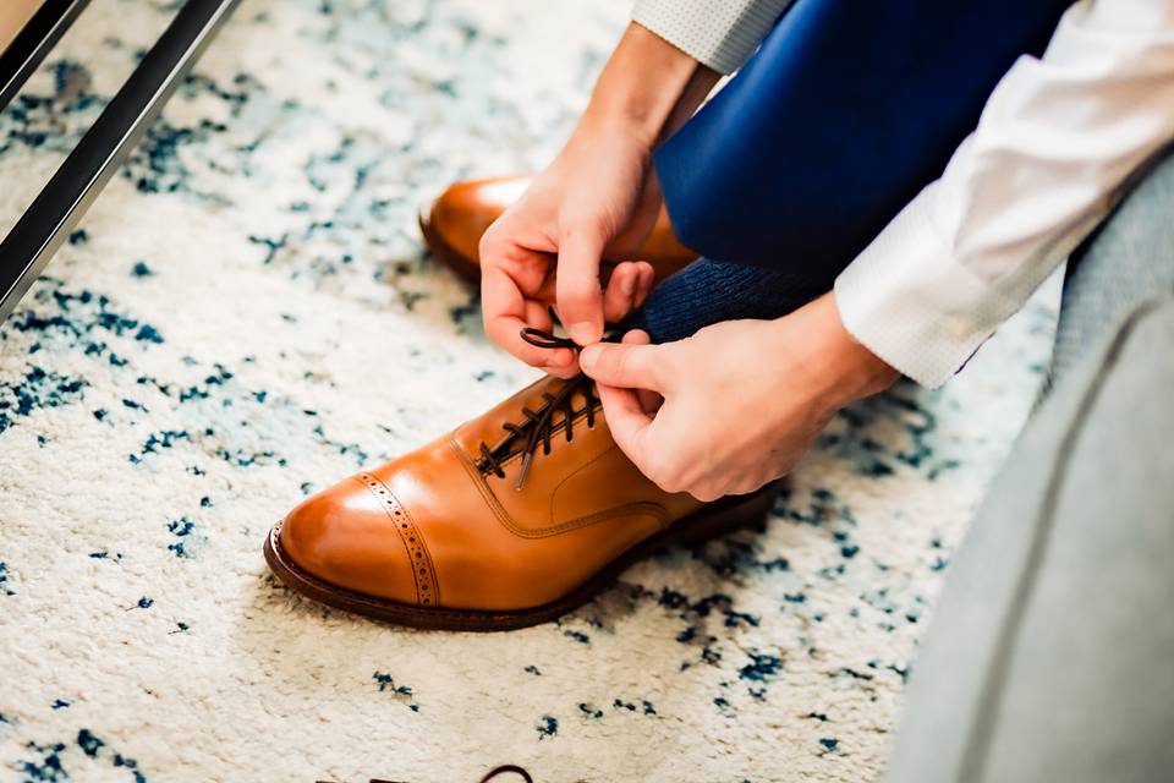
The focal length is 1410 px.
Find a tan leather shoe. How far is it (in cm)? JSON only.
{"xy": [493, 519], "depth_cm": 80.7}
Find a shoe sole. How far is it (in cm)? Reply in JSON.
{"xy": [532, 616], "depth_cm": 82.5}
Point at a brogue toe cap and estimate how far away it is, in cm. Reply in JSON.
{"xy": [354, 545], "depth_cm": 78.6}
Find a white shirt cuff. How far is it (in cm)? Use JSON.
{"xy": [919, 300], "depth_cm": 65.7}
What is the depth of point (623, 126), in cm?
77.3
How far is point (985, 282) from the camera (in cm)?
64.8
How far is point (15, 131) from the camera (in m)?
0.933
